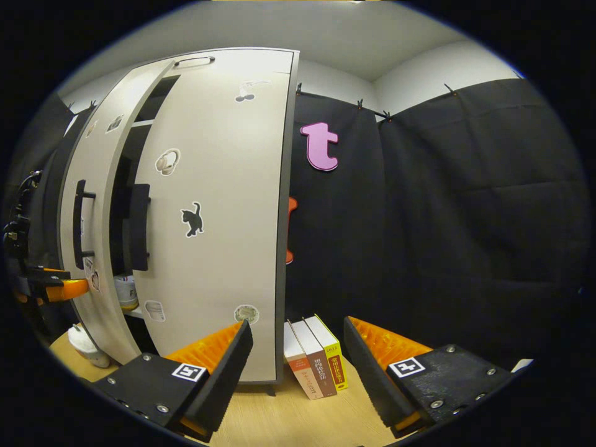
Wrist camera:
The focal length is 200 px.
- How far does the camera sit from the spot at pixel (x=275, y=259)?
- 8.4 inches or so.
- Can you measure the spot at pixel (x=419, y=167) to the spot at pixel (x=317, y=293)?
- Close to 34.4 inches.
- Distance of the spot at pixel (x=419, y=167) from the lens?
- Roughly 33.7 inches.
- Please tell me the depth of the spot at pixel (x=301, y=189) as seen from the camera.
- Close to 34.6 inches.
